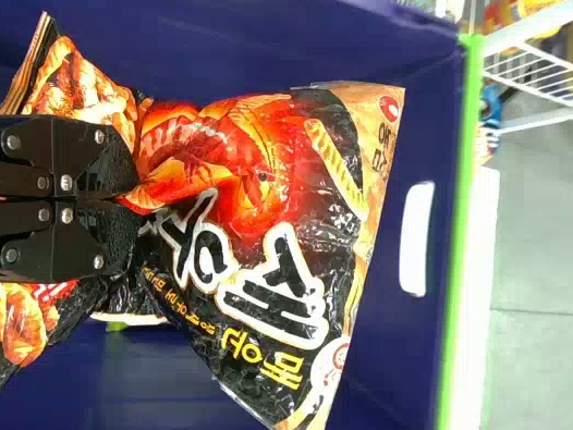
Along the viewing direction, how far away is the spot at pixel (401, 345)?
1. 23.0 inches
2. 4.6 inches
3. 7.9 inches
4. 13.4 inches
2
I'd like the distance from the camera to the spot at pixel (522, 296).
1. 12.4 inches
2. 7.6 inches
1
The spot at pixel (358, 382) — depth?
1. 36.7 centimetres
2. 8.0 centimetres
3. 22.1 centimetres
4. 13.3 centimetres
4
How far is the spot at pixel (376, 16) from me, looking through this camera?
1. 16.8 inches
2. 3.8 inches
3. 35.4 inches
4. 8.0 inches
2
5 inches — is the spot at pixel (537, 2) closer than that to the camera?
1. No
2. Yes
1
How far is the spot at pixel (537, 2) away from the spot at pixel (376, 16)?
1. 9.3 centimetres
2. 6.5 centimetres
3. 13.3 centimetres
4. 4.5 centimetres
1
